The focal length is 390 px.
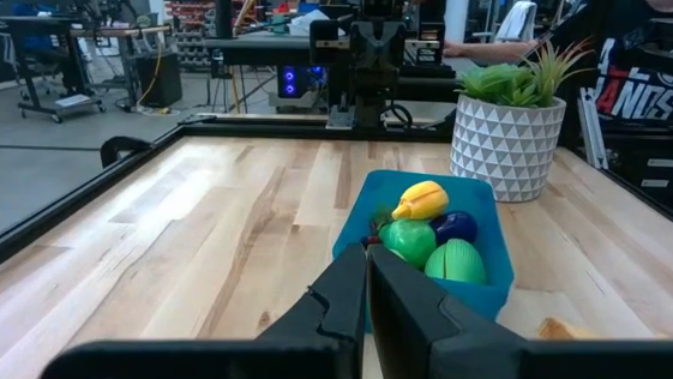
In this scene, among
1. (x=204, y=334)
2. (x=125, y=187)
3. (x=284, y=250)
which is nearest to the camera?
(x=204, y=334)

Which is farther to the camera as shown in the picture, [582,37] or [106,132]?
[106,132]

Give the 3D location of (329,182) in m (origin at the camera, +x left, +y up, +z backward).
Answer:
(0.011, 0.009, -0.552)

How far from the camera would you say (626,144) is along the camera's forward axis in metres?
0.70

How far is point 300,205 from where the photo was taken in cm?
49.5

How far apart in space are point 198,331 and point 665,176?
845 millimetres

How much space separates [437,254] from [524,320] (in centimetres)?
9.7

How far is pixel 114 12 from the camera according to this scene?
3.67 metres

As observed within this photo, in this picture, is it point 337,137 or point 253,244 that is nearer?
point 253,244

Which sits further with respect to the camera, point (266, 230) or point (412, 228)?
point (266, 230)

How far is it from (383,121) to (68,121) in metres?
3.50

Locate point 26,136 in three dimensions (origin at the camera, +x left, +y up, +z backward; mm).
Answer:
(2413, 415, -2958)

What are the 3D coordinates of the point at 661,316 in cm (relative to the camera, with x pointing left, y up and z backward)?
(-28.6, -11.2, -34.2)

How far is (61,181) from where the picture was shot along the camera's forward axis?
226.7 centimetres

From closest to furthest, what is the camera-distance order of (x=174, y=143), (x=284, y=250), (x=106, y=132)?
1. (x=284, y=250)
2. (x=174, y=143)
3. (x=106, y=132)

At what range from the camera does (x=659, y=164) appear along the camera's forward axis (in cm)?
71.5

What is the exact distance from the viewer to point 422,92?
775mm

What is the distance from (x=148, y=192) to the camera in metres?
0.53

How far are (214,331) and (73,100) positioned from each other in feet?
13.20

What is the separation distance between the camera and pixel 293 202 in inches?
19.79

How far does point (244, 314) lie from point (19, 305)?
19.9cm

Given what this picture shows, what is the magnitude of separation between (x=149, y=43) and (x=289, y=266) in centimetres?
422.8

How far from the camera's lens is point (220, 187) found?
21.32 inches
